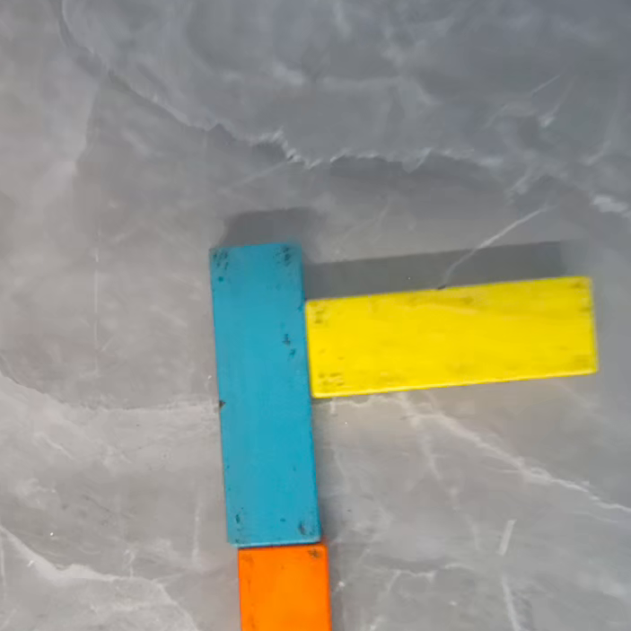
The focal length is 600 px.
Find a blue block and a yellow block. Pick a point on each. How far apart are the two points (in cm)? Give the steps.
Blue block: pixel (262, 397), depth ≈ 19.4 cm
Yellow block: pixel (484, 333), depth ≈ 19.2 cm
Gap in the image plane ≈ 7.3 cm
Depth gap = 19.4 - 19.2 = 0.2 cm
Distance = √(gap in the image plane² + depth gap²) = √(7.3² + 0.2²) = 7.3 cm
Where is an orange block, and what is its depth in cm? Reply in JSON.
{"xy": [286, 583], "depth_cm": 19.3}
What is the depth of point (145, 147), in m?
0.212
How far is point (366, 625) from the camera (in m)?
0.207
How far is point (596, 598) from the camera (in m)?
0.203
